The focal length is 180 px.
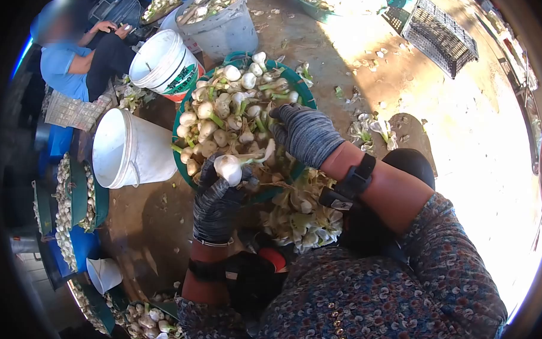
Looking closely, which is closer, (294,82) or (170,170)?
(294,82)

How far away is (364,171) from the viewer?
23.3 centimetres

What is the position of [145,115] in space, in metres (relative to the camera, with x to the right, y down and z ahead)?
(-0.766, -0.328, 0.891)

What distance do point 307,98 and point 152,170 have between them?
2.133 feet

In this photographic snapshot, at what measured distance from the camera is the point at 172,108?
0.842m

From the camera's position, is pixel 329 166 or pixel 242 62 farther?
pixel 242 62

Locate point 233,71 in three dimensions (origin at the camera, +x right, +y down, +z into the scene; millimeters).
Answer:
(-130, -333, 553)

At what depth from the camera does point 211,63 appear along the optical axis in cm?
83.3

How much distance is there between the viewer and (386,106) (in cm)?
65.0

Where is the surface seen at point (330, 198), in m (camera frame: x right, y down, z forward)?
(0.092, 0.045, 0.269)

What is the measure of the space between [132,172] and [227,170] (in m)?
0.491

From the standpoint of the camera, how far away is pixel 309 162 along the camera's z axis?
0.270m

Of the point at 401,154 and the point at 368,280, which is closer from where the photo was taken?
the point at 368,280

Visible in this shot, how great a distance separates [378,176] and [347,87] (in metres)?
0.617

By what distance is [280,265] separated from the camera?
23.34 inches

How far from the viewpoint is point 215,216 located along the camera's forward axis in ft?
0.885

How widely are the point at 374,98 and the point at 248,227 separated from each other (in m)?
0.771

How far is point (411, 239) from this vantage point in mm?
214

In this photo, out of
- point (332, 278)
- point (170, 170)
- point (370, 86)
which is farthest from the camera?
point (170, 170)

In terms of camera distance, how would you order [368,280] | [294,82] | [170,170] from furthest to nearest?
[170,170], [294,82], [368,280]

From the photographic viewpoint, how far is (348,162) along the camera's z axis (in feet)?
0.792

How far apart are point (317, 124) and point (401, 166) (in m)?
0.205

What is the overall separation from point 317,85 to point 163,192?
2.925 ft
